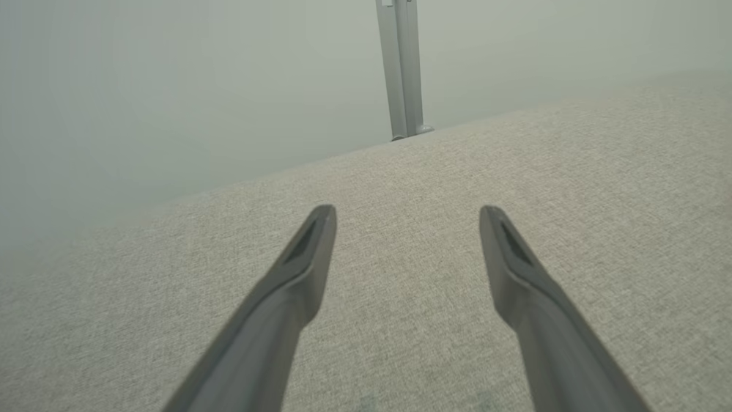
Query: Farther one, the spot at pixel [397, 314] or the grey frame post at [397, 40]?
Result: the grey frame post at [397, 40]
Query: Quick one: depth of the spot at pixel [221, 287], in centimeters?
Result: 20.8 cm
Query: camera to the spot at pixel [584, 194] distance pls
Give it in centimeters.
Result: 22.7 cm
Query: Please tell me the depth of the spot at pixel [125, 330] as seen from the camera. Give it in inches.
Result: 7.6 in
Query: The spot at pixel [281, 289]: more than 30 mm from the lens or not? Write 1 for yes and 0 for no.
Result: 1
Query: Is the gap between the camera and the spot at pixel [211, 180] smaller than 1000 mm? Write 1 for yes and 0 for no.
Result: 1
